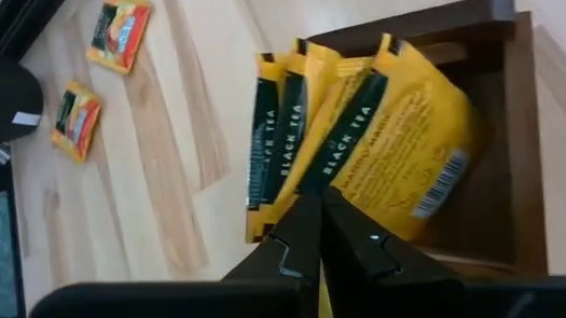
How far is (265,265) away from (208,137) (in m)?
0.191

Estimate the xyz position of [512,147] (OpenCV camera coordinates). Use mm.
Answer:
(66, -3, 99)

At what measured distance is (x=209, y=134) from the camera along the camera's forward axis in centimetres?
24.4

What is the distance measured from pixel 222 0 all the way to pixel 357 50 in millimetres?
166

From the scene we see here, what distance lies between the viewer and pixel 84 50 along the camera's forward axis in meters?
0.354

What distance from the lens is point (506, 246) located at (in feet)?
0.441

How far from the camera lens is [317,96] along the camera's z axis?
11.0cm

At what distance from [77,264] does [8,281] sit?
0.498 ft

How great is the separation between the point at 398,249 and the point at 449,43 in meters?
0.073

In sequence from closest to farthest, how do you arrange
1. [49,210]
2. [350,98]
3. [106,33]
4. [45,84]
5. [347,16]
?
[350,98] → [347,16] → [106,33] → [49,210] → [45,84]

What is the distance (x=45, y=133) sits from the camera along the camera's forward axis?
0.384m

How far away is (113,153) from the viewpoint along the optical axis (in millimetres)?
308

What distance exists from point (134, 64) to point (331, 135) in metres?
0.253

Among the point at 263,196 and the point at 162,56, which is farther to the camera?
the point at 162,56

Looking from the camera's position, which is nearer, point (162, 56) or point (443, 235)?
point (443, 235)

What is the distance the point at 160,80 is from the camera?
27.9cm

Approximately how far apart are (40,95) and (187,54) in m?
0.231

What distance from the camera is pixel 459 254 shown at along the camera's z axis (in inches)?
5.46

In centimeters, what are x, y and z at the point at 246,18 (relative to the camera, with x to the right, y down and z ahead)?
(-2.4, -9.4, 23.3)

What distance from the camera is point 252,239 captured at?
11.4cm

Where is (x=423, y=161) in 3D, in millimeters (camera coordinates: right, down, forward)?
(48, 1, 118)

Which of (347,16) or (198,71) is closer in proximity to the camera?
(347,16)

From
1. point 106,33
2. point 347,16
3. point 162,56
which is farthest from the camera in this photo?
point 106,33
